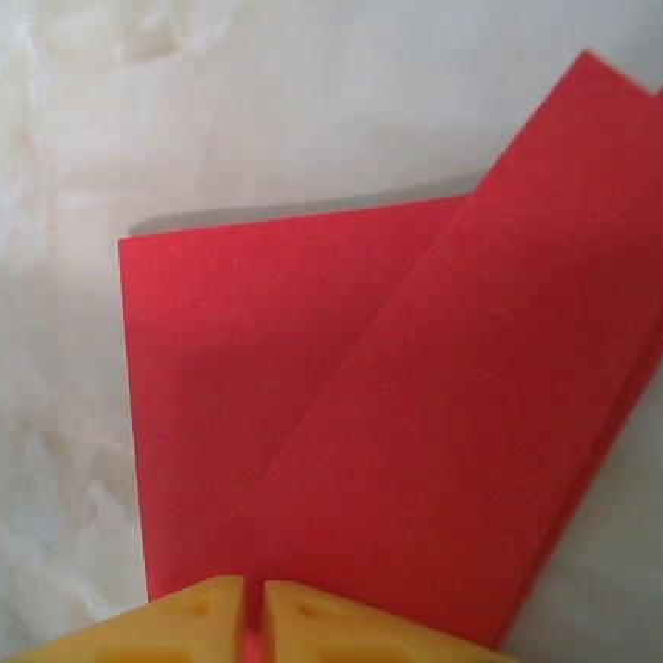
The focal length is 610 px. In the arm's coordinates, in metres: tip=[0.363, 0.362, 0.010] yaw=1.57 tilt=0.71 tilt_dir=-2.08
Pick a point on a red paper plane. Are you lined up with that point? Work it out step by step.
Red paper plane: pixel (379, 416)
Where the gripper would land, going straight down: (260, 604)
Offset right in the picture ≈ 0.021 m
Offset up in the picture ≈ 0.032 m
Picture right, in the arm's axes = (cos(yaw), sin(yaw)) = (cos(1.57), sin(1.57)) = (0.001, 1.000)
Picture up, in the arm's axes = (-sin(yaw), cos(yaw)) = (-1.000, 0.001)
Move = offset right × picture right + offset up × picture up = 0.021 × (0.001, 1.000) + 0.032 × (-1.000, 0.001) = (-0.032, 0.021) m
Target = tip + move = (0.363, 0.362) + (-0.032, 0.021) = (0.331, 0.383) m
Distance to move = √((-0.032)² + 0.021²) = 0.038 m
Lined up (within 0.02 m)? 0.038 ≥ 0.02, so no
